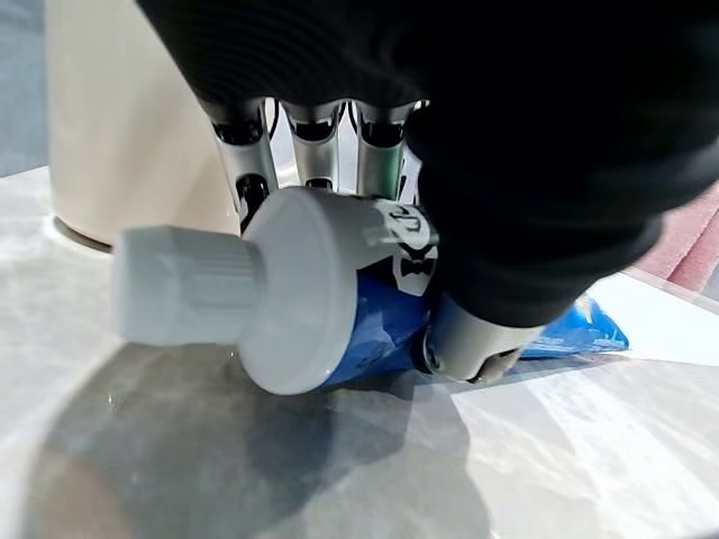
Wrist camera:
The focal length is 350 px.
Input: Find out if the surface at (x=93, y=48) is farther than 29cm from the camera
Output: no
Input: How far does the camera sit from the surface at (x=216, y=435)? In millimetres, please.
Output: 103mm
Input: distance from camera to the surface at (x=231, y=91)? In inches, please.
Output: 3.1in
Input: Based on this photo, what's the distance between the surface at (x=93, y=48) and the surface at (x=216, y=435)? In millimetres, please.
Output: 152mm
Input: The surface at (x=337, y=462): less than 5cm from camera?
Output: no
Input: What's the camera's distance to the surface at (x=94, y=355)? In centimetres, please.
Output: 11.5cm
